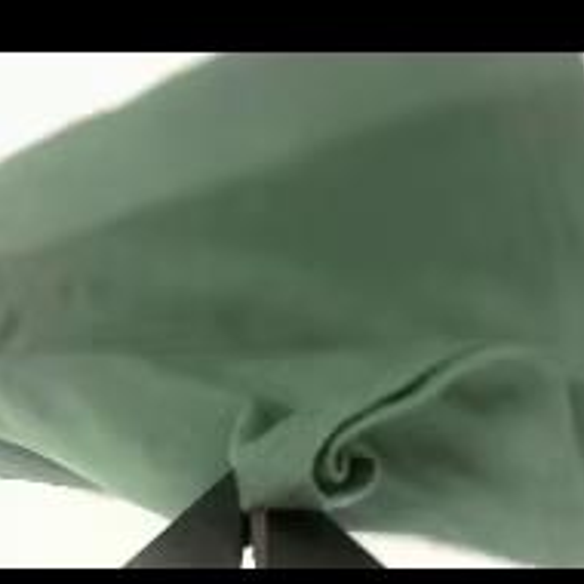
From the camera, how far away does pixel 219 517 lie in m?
0.15

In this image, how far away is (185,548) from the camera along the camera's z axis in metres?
0.13

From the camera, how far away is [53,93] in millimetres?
332

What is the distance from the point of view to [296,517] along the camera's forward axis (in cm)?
15.2

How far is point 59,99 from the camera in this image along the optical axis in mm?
330

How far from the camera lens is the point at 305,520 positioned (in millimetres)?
149

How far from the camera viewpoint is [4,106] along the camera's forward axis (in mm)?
362
